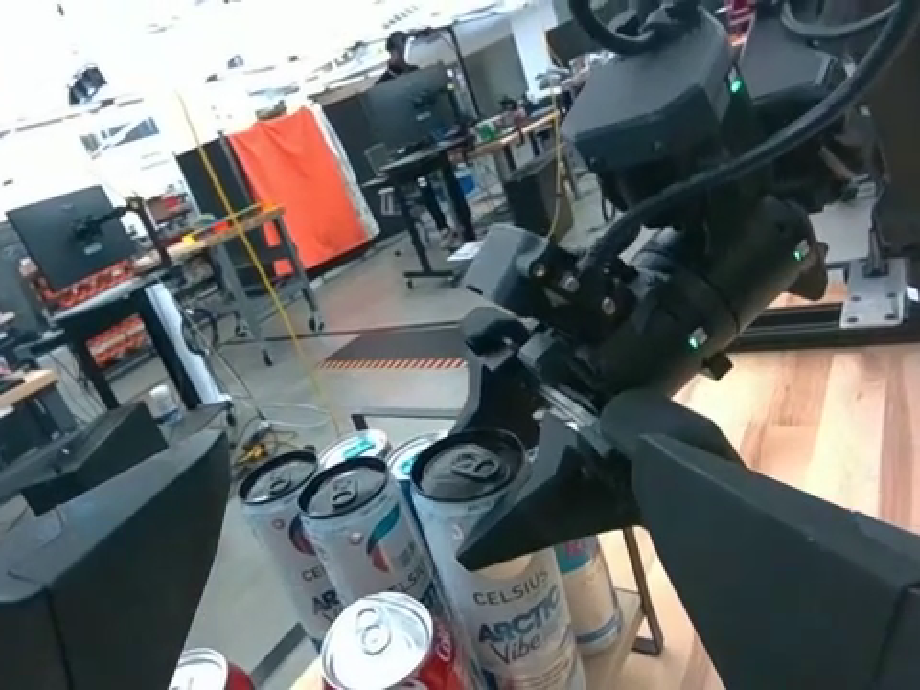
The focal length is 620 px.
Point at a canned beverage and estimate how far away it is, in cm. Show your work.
Position in the image: (391, 650)
Opposite edges: (324, 641), (453, 641)
Size in the image = 453 - 324 = 129 px
Real size ≈ 5.8 cm
Depth = focal length × real size / size in the image = 620 × 5.8 / 129 = 27.9 cm
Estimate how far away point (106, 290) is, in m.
3.329
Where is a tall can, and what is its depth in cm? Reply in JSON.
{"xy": [365, 537], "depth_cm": 32.0}
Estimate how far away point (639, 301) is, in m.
0.258
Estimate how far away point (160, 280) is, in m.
3.431
